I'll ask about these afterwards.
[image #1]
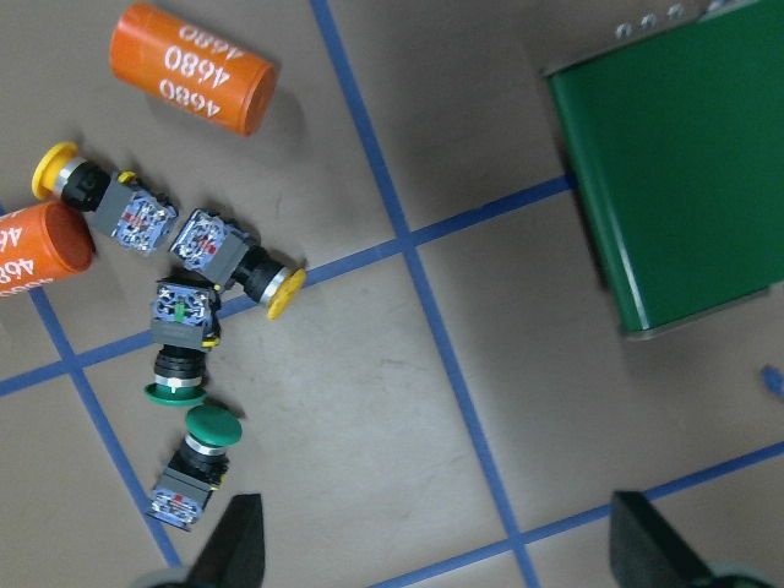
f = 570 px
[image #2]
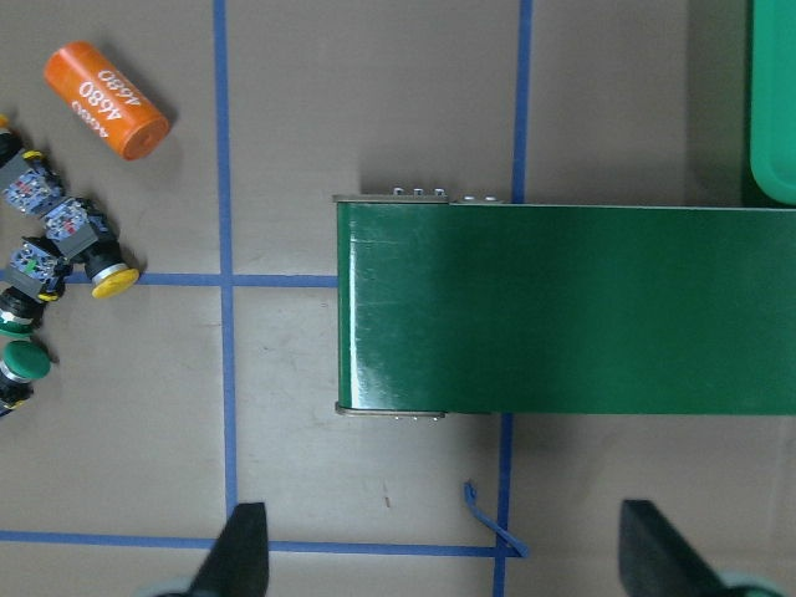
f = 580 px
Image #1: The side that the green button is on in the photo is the left.
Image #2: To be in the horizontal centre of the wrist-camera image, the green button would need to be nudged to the right.
